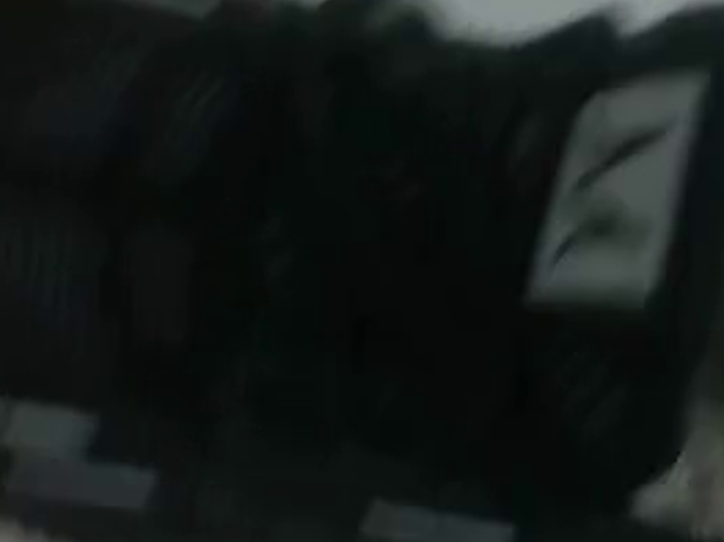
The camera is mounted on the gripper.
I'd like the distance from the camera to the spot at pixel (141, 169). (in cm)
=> 24.8 centimeters.
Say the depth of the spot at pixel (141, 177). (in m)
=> 0.248 meters.
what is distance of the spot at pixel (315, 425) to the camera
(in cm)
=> 24.0 centimeters.
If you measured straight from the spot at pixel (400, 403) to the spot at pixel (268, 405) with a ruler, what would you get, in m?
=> 0.020 meters.
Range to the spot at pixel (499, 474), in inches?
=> 9.0 inches.
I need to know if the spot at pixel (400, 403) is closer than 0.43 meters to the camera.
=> Yes.
